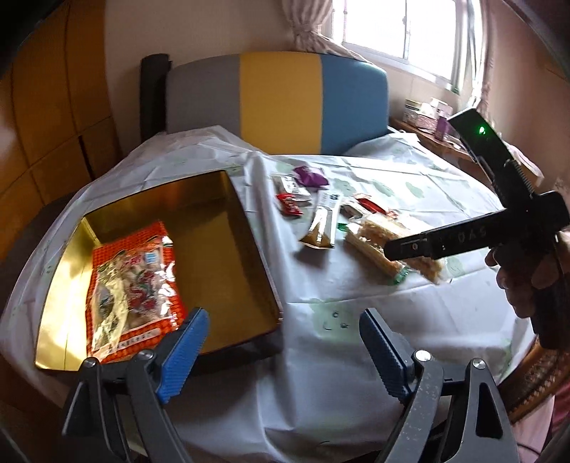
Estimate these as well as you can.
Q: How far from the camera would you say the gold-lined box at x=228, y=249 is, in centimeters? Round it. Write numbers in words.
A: twenty-seven centimetres
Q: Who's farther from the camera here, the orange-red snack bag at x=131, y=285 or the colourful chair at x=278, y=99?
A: the colourful chair
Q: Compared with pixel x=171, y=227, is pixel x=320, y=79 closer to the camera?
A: no
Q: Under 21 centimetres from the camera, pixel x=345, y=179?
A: no
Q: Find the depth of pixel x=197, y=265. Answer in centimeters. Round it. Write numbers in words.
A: twenty-five centimetres
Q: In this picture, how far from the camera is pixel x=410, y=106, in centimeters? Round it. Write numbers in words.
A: ninety-eight centimetres
